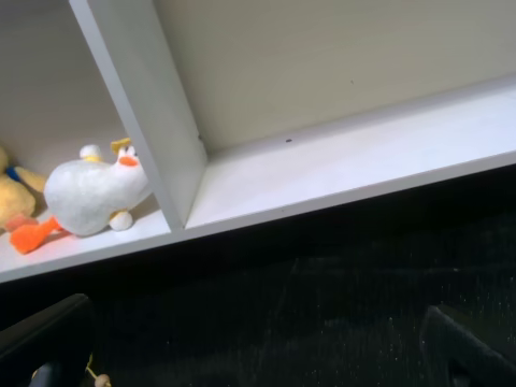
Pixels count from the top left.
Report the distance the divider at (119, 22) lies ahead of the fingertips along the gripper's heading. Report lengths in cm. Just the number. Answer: 25.0
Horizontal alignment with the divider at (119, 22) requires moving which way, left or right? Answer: left
